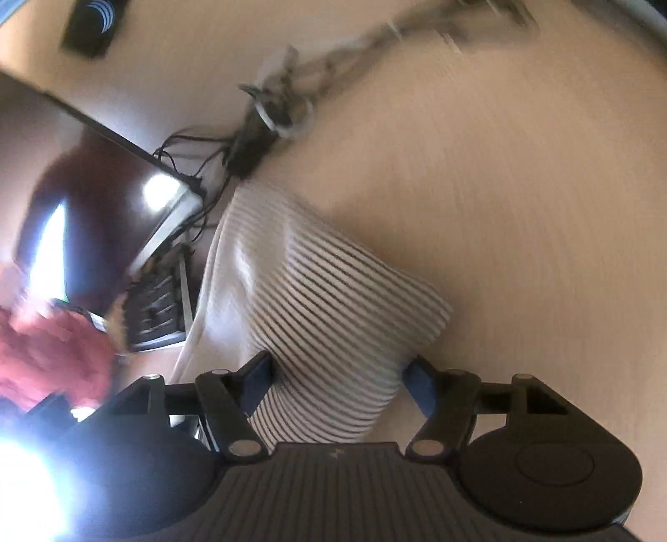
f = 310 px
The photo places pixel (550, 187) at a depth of 12.8 cm.
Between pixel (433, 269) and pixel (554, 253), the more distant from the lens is pixel (433, 269).
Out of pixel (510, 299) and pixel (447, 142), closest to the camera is pixel (510, 299).
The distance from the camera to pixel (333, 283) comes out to 12.8 cm.
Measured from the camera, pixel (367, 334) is 12.0 cm away.
